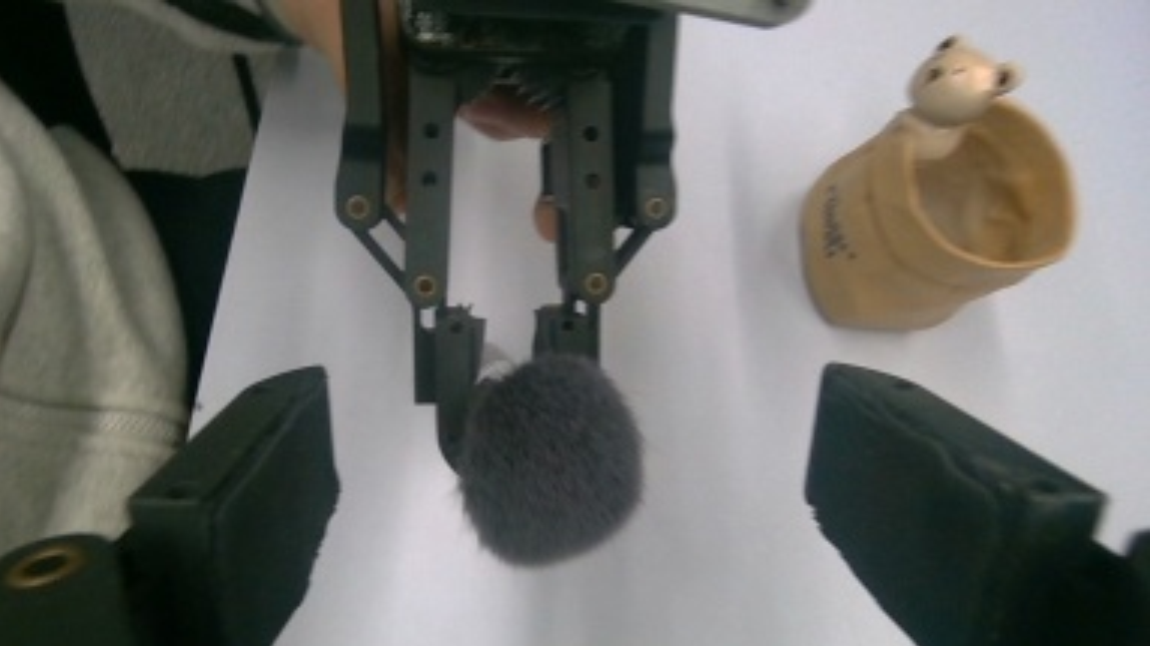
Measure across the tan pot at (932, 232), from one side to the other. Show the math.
Actual size ≈ 7.4 cm
Edges: (886, 128), (974, 298)
Size in pixels = √((974 − 886)² + (298 − 128)²) = 191 px
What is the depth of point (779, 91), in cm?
34.0
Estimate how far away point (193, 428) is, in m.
0.262
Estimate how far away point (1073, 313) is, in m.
0.318
